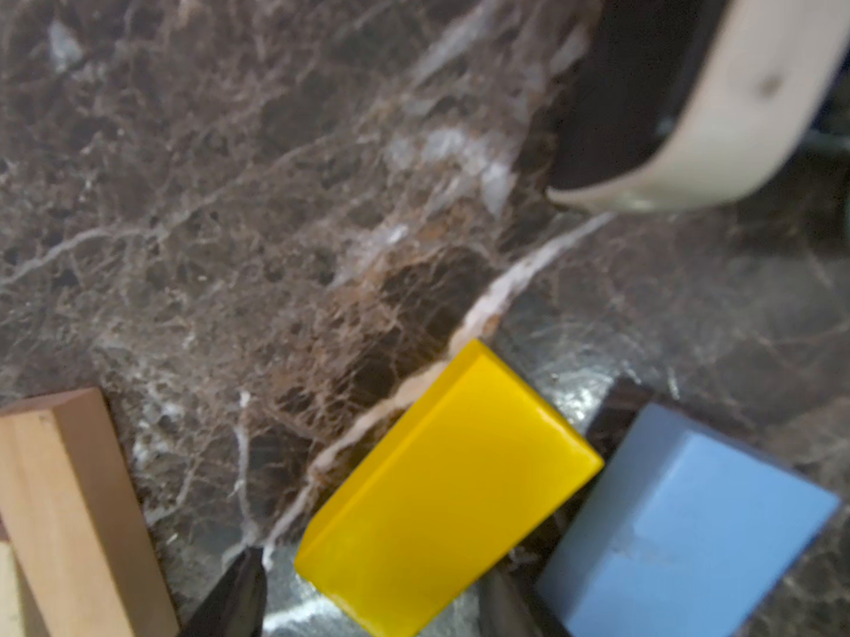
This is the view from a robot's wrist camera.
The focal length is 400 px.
The light blue block @ (682, 542) is out of line with the gripper, and to fix that it must be moved in the image to the left.
If the yellow block @ (444, 492) were picked up and set down at the light blue block @ (682, 542), it would have traveled across the image to the right.
